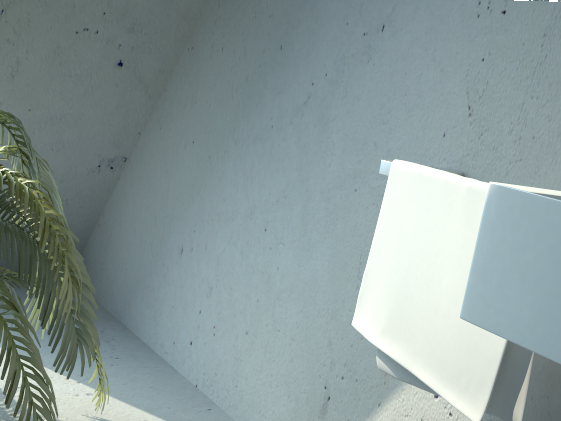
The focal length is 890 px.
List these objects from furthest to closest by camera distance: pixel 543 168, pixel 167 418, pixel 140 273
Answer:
1. pixel 140 273
2. pixel 167 418
3. pixel 543 168

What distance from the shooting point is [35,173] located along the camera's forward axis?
90.6 inches

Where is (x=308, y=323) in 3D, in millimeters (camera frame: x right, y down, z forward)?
(73, 294, 2304)

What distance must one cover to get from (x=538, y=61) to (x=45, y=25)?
66.1 inches

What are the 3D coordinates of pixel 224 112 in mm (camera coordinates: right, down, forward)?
(-175, -306, 2781)

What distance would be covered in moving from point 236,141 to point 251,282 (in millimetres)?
443

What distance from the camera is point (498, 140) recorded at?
5.87ft

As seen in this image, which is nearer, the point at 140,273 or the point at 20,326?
the point at 20,326

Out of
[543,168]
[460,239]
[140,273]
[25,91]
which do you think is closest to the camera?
[460,239]

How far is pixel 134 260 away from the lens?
3.28 metres

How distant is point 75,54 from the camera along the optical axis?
2934 millimetres

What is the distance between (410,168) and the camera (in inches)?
66.9

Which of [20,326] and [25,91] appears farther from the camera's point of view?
[25,91]

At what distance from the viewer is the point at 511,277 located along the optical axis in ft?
3.96

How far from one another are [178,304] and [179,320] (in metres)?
0.05

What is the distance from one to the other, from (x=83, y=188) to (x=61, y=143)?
270 millimetres

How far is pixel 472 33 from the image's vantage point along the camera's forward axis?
73.9 inches

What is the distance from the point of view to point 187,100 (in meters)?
3.01

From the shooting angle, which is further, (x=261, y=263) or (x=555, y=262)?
(x=261, y=263)

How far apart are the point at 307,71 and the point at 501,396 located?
117 cm

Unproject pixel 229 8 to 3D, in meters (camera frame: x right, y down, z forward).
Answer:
(-0.16, -0.64, 2.81)

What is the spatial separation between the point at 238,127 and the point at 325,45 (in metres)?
0.47

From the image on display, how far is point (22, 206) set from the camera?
75.7 inches
